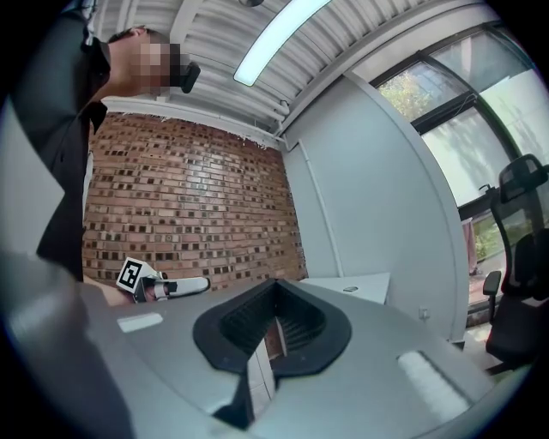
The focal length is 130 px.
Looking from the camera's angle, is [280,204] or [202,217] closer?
[202,217]

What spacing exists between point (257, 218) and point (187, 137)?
3.485 ft

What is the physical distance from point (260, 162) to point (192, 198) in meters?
0.884

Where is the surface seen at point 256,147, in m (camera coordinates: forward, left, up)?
(1.522, 0.259, 0.868)

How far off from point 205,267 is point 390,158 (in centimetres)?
156.9

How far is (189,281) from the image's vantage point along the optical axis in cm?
19.3

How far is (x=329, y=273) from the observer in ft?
3.665

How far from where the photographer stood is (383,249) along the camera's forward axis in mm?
785

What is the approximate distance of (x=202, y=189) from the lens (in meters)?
0.963

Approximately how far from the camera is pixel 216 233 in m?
0.931

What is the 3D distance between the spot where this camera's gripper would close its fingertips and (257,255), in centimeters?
102.1

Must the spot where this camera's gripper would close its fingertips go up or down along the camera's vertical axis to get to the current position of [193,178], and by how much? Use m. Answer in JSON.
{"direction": "up", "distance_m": 0.364}

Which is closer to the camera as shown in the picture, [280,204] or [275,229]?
[275,229]

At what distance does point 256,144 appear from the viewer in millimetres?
1537

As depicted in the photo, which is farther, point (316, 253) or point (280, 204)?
point (280, 204)

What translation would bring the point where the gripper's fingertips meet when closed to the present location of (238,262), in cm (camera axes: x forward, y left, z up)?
(84.9, 29.9, -30.8)

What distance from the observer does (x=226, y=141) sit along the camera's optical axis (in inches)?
49.88

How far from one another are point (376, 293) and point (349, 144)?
1.180 meters

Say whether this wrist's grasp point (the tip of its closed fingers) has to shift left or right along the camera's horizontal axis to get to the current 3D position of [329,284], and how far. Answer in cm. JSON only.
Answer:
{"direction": "right", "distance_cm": 41.6}

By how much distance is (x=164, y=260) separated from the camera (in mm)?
659

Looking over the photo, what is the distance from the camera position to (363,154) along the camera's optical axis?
36.15 inches

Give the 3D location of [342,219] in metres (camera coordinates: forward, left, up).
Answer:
(1.069, -0.572, -0.031)

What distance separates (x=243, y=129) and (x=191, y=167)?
0.933 metres

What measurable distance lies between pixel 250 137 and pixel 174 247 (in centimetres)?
150.9

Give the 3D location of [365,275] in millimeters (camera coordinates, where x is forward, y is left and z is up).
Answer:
(843, -686, -460)
